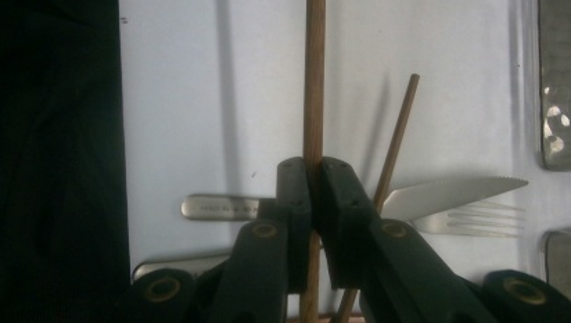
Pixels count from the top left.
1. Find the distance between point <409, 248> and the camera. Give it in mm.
roughly 64mm
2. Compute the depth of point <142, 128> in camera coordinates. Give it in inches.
roughly 5.6in
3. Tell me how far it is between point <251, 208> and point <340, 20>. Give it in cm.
roughly 11.6cm
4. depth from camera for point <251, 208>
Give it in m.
roughly 0.155m
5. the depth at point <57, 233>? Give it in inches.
roughly 6.7in
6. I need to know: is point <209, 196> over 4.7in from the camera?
yes
